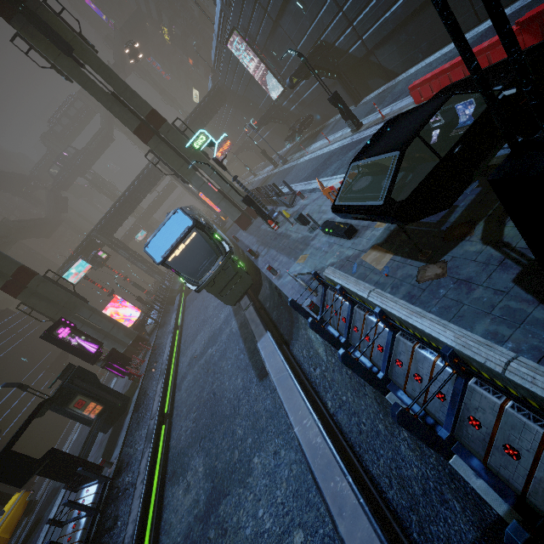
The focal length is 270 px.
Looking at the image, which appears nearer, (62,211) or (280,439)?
(280,439)

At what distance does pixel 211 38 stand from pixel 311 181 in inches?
2104

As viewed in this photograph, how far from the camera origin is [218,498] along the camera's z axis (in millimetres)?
7375

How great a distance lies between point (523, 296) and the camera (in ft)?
12.9

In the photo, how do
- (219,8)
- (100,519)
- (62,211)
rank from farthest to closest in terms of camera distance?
(62,211)
(219,8)
(100,519)

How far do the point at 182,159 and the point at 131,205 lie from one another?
74.8ft

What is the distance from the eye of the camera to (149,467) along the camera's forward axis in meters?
9.90

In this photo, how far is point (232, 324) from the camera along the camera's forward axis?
1455 centimetres

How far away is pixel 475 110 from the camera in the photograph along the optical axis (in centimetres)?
454

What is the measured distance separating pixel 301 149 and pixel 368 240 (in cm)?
2269

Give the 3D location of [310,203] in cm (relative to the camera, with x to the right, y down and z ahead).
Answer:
(199, -353, 1402)

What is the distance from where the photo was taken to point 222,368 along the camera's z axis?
12.1 metres

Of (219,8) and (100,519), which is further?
(219,8)

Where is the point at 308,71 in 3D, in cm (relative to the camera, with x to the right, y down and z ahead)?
(252, -1397, 1898)

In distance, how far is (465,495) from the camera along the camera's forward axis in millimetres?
3355

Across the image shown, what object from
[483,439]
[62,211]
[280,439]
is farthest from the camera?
[62,211]

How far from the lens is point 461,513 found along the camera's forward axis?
11.4 feet

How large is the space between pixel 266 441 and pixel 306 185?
1397cm

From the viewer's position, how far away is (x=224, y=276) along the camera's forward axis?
516 inches

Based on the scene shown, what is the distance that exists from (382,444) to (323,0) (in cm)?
2285

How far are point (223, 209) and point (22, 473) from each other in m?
17.4

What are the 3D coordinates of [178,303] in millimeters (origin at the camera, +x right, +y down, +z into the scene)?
(-9000, 3054, 26062)

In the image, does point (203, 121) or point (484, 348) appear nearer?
point (484, 348)
